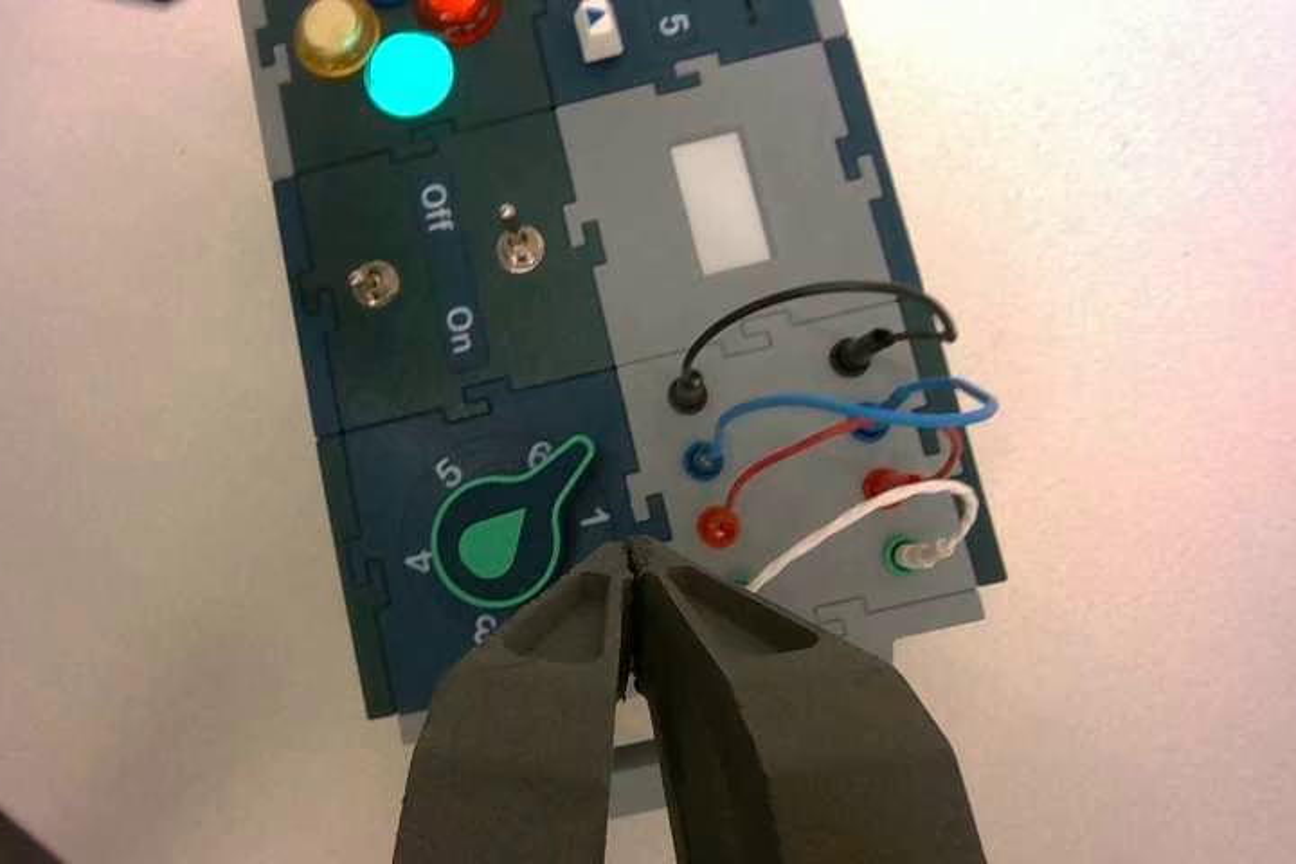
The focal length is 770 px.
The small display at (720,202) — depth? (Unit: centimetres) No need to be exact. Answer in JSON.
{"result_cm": 27}
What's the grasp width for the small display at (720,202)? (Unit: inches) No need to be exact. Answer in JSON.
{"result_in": 1}
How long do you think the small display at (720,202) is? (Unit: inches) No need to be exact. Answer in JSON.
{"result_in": 2}
